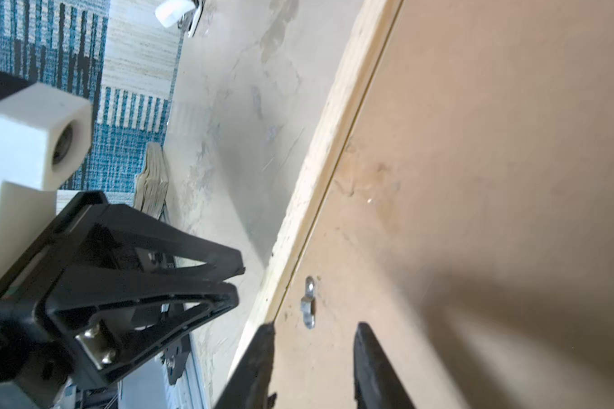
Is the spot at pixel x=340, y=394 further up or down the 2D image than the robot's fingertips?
Down.
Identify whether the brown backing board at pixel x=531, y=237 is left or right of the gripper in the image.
Right.
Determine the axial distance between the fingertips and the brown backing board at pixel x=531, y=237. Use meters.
0.005 m.
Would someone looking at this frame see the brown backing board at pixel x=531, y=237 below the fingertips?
No.
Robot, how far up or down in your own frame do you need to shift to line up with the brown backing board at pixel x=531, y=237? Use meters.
0.034 m up.
